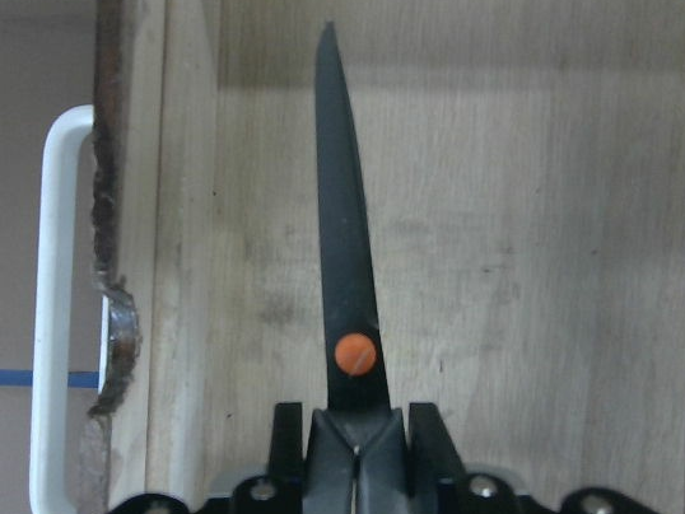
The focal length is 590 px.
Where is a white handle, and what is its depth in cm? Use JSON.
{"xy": [55, 513], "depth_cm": 22.5}
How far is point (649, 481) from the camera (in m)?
0.234
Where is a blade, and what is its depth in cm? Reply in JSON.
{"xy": [349, 297], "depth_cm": 15.1}
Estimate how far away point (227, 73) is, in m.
0.250
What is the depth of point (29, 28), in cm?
36.5
